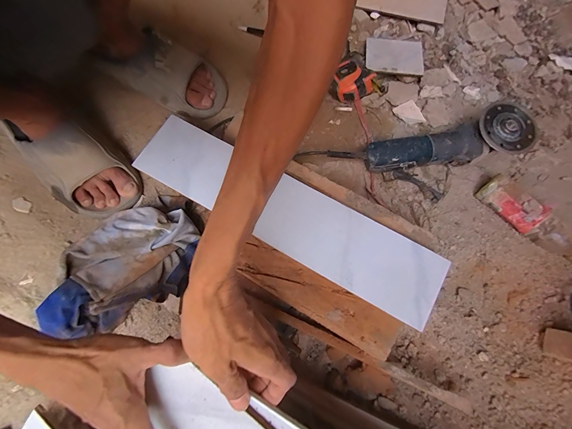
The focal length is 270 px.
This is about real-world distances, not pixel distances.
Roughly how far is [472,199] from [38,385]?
0.683 m

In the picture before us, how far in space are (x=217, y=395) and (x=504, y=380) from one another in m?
0.428

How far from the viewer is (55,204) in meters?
0.481

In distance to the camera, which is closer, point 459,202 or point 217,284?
point 217,284

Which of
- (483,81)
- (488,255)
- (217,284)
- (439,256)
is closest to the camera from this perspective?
(217,284)

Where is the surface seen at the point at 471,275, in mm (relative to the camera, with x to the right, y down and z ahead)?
(327, 108, 481)

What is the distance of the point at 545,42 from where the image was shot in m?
0.601

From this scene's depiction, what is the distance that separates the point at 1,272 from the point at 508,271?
33.32 inches

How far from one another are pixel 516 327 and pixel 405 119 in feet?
1.368

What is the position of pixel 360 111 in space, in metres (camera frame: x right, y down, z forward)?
(0.153, -0.210, 0.557)

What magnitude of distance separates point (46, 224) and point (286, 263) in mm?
422

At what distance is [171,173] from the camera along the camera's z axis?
43.2cm

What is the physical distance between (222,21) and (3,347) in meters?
0.680

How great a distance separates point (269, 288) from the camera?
1.280ft

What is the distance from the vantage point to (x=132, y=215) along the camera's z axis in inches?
17.10

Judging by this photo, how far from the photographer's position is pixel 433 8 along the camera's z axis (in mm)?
602

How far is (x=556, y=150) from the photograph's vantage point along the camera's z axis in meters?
0.544

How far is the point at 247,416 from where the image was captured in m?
0.273

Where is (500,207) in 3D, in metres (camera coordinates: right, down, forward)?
(0.400, -0.014, 0.509)

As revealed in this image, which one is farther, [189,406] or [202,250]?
[189,406]

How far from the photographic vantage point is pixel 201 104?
540mm

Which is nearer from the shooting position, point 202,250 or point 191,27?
point 202,250

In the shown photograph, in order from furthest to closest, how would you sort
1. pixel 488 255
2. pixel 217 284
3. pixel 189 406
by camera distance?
1. pixel 488 255
2. pixel 189 406
3. pixel 217 284
